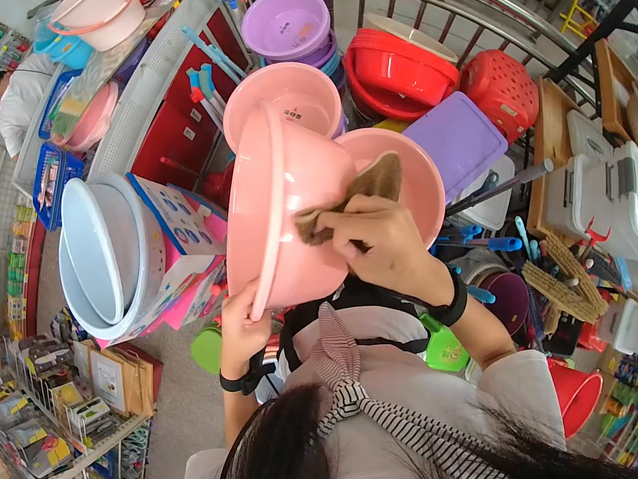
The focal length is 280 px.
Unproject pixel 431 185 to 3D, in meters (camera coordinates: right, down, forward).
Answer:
(0.287, -0.134, 0.665)

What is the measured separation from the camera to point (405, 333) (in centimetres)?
45.7

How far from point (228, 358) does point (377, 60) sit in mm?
881

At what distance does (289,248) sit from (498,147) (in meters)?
0.840

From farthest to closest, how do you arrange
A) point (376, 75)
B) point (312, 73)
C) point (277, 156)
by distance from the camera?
1. point (376, 75)
2. point (312, 73)
3. point (277, 156)

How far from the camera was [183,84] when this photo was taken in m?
0.925

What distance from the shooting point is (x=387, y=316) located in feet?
1.589

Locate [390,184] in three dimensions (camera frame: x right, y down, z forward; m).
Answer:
(0.098, -0.074, 0.373)

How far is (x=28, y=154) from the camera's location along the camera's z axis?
2.393 ft

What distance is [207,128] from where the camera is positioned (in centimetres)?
122.6

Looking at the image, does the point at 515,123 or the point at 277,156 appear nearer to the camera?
the point at 277,156

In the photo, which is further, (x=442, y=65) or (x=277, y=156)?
(x=442, y=65)

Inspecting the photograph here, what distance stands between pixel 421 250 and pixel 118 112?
97.2 centimetres

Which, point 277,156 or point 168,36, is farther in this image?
point 168,36

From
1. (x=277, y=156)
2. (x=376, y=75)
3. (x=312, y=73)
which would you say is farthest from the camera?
(x=376, y=75)

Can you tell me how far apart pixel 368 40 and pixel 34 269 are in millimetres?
2693

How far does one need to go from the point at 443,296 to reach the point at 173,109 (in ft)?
3.703

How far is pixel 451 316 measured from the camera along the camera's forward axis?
272mm

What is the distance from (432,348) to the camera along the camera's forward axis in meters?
1.136

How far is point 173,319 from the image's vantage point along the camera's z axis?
0.892 m

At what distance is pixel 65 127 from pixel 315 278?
1.026 meters

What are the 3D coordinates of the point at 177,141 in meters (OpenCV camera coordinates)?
(-0.604, -0.431, 1.060)

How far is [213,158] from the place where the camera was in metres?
1.396
